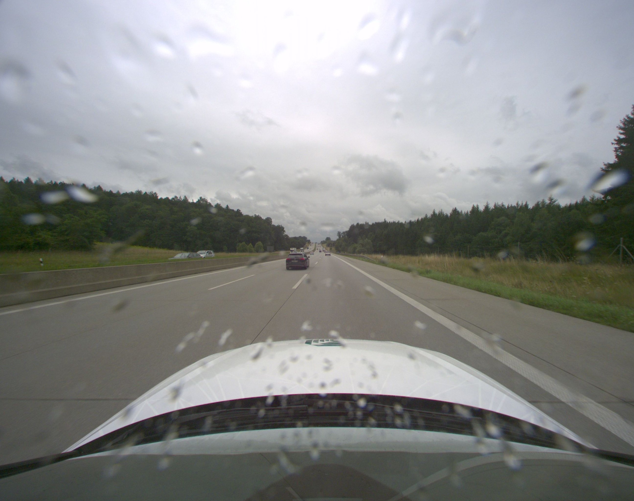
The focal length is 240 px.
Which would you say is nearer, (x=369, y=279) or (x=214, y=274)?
(x=369, y=279)

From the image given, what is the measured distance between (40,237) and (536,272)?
2293 inches

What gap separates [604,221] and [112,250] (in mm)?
89152

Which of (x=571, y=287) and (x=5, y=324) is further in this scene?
(x=571, y=287)

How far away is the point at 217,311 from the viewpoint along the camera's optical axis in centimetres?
612

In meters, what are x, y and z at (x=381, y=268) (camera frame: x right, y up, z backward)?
(4.88, -1.58, -19.13)

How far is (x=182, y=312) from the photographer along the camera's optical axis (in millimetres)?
6016

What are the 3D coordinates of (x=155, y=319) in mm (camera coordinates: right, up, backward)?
(-3826, -1606, -5486)

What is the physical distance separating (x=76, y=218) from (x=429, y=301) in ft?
195

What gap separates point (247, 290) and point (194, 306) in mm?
2751

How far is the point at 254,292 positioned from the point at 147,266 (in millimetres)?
8213

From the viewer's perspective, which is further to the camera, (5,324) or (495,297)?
(495,297)

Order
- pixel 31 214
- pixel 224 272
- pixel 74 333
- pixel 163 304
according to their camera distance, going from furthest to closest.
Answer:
pixel 31 214
pixel 224 272
pixel 163 304
pixel 74 333

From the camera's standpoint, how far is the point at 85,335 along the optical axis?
4.50m

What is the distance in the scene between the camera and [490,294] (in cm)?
794

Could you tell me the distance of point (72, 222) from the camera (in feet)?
137

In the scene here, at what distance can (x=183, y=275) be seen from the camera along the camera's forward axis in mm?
16134

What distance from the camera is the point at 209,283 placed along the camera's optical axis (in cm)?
1157

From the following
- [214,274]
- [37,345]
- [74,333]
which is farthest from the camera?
[214,274]

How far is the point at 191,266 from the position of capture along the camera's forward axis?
17.3m

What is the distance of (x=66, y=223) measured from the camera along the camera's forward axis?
134 feet

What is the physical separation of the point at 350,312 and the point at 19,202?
161 feet

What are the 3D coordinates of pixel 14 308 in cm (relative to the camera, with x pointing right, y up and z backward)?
(-891, -169, -689)
